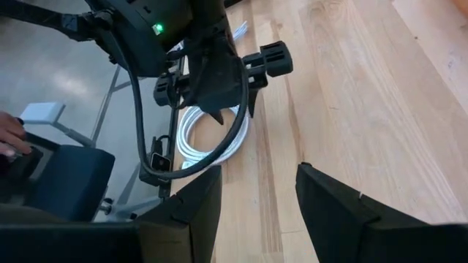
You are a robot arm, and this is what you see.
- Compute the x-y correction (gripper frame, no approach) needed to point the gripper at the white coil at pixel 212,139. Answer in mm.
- 51mm left, 102mm down
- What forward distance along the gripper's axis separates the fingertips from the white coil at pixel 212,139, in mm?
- 294mm
